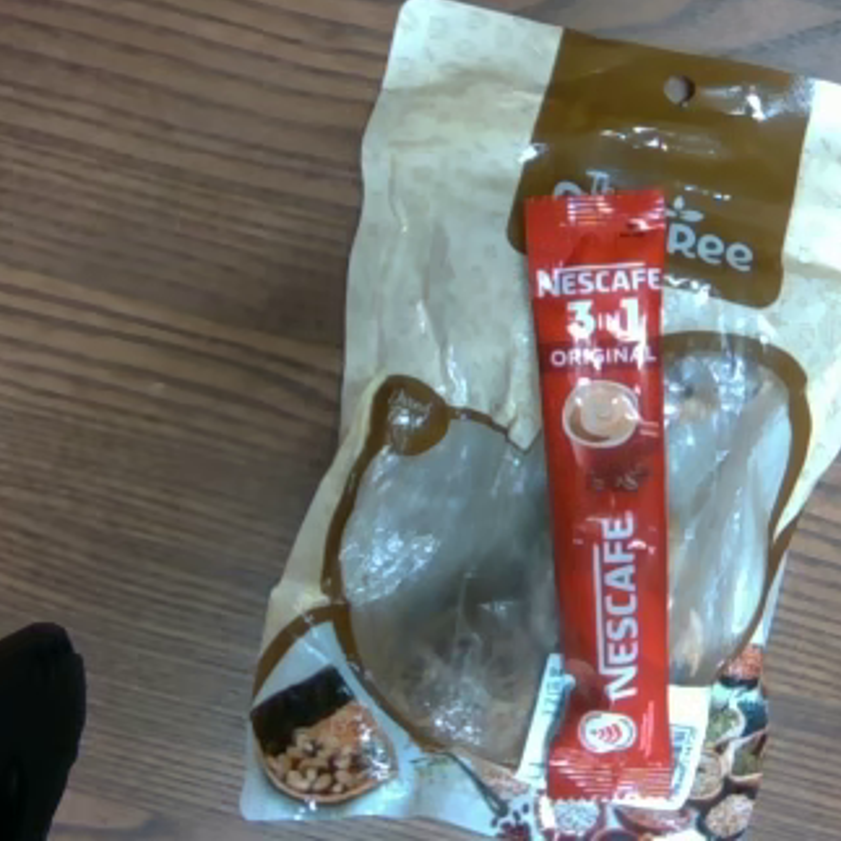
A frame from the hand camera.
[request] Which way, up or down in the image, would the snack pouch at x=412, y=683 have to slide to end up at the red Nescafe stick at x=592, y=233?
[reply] Up.
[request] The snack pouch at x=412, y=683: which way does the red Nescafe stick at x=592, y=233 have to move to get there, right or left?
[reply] Left.
